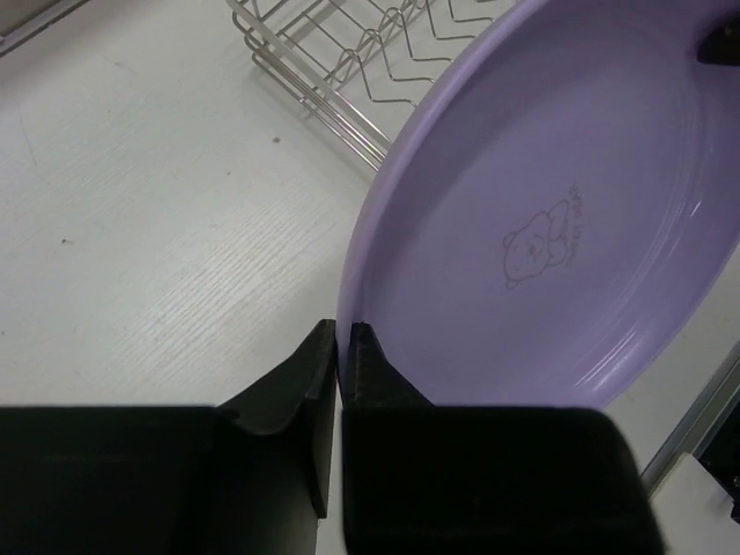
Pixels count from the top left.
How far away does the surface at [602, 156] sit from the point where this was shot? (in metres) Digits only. 0.177
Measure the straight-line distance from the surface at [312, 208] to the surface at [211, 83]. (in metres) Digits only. 0.154
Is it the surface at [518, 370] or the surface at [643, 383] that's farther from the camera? surface at [643, 383]
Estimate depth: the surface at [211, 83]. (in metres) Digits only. 0.428
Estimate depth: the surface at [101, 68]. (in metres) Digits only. 0.414
